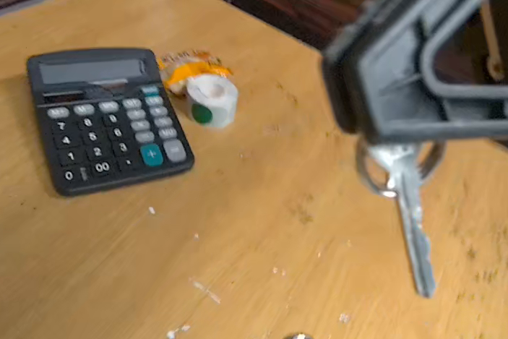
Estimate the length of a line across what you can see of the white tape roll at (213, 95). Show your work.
True size ≈ 5.6 cm
Edges: (212, 74), (212, 127)
Apparent size = 127 − 74 = 53 px
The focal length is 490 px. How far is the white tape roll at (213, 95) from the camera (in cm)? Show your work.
Depth = focal length × true size / apparent size = 490 × 5.6 / 53 = 51.8 cm
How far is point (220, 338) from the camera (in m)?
0.355
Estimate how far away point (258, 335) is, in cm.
36.5
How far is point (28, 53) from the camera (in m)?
0.520
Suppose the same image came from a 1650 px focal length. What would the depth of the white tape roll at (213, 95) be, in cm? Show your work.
Depth = focal length × true size / apparent size = 1650 × 5.6 / 53 = 174.3 cm
